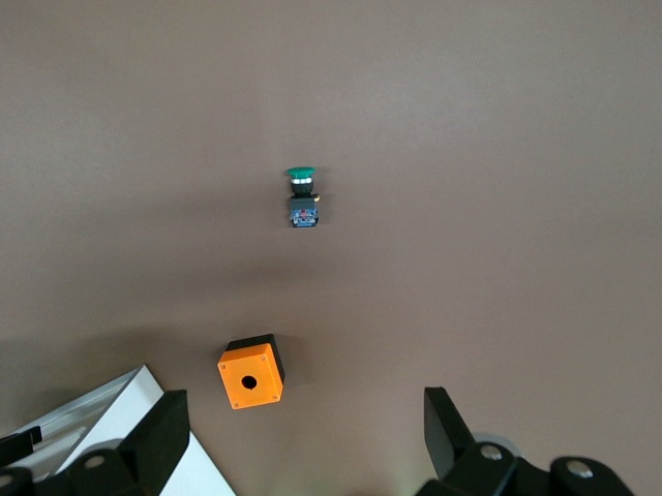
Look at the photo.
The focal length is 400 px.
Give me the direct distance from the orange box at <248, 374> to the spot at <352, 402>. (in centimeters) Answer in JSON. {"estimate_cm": 18.5}
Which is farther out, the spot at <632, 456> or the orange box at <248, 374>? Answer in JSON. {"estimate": "spot at <632, 456>"}
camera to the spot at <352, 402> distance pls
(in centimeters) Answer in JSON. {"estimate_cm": 64.7}
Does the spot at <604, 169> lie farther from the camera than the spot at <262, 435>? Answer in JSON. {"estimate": false}
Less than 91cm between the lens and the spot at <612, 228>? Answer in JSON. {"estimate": true}
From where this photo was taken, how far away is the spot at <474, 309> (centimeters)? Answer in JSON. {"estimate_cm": 60.1}
